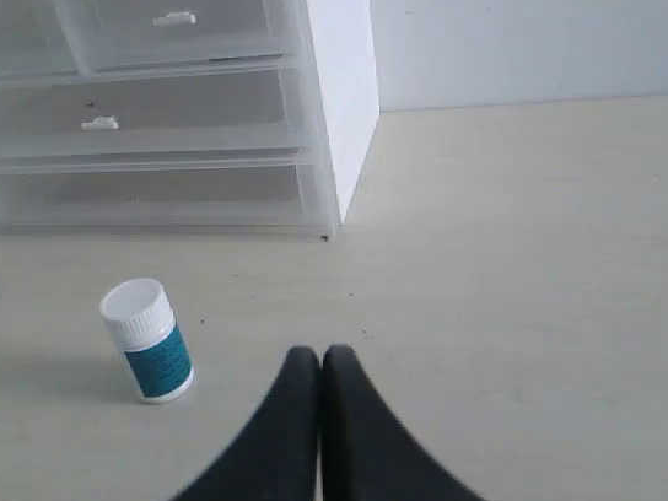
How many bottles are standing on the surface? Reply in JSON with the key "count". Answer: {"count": 1}
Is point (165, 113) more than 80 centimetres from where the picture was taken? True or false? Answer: False
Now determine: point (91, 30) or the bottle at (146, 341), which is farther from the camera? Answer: Point (91, 30)
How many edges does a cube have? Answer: Twelve
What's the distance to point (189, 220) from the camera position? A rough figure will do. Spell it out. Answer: Fifty-three centimetres
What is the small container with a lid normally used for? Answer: Holding pills or supplements
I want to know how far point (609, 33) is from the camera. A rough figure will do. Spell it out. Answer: Fifty-nine centimetres
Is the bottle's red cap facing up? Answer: The cap faces up, but it's white, not red.
